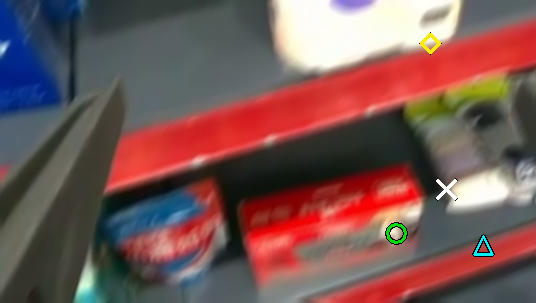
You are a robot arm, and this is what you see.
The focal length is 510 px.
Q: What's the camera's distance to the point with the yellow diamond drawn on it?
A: 411 mm
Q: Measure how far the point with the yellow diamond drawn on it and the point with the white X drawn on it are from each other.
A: 419 mm
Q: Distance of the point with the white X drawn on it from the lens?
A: 777 mm
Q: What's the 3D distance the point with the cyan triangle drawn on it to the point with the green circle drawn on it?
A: 153 mm
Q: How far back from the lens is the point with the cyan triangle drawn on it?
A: 745 mm
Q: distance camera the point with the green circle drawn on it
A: 694 mm
